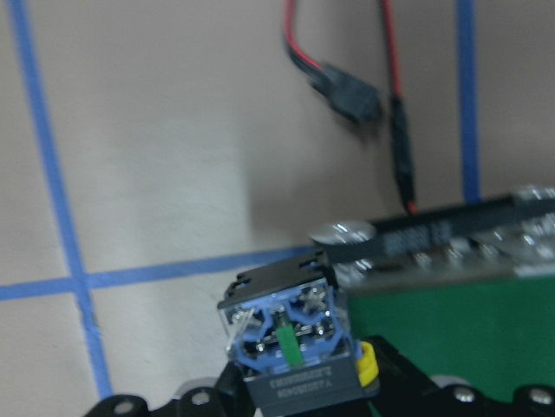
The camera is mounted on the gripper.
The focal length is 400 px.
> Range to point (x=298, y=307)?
0.114 m
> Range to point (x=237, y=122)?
0.228 m
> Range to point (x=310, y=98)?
0.225 m
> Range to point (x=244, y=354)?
0.116 m
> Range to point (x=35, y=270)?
0.246 m
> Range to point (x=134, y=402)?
0.104 m
